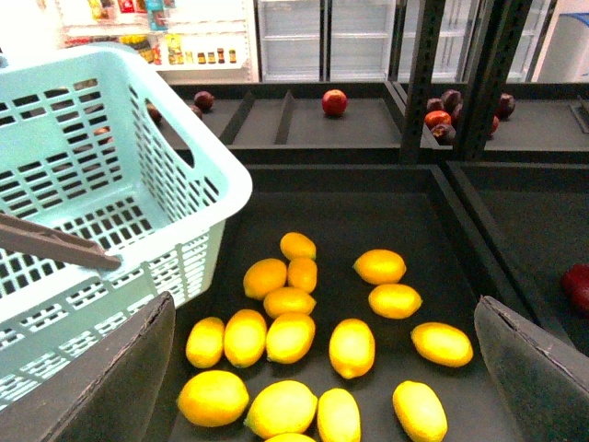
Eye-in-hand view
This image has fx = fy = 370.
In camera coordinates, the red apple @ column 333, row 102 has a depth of 134.3 centimeters.
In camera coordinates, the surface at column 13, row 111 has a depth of 38.1 centimeters.
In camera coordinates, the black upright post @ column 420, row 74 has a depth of 82.2 centimeters.
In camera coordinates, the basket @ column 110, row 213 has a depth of 49.0 centimeters.
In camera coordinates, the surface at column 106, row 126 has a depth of 45.4 centimeters.
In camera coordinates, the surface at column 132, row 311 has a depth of 33.1 centimeters.
